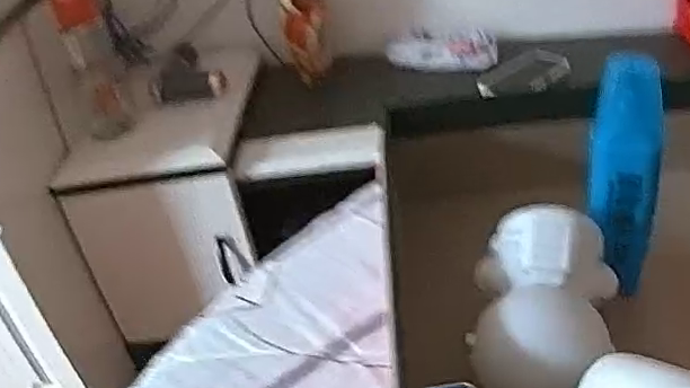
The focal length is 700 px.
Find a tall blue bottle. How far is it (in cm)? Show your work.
Position in the image: (627, 139)
Edge pixels: (588, 168), (660, 178)
Size in the image = √((660 − 588)² + (178 − 168)²) = 73 px
Real size ≈ 2.6 cm
Distance = focal length × real size ÷ size in the image = 700 × 2.6 ÷ 73 = 24.9 cm
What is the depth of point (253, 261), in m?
1.055
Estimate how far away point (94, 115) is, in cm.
98.4
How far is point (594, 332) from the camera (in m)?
0.219
